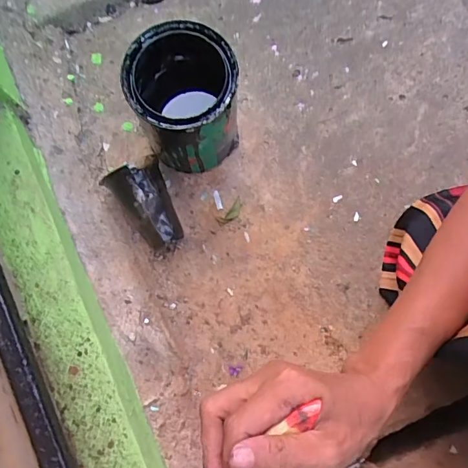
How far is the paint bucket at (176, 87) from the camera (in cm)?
45.0
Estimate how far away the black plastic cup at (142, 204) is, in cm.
46.7
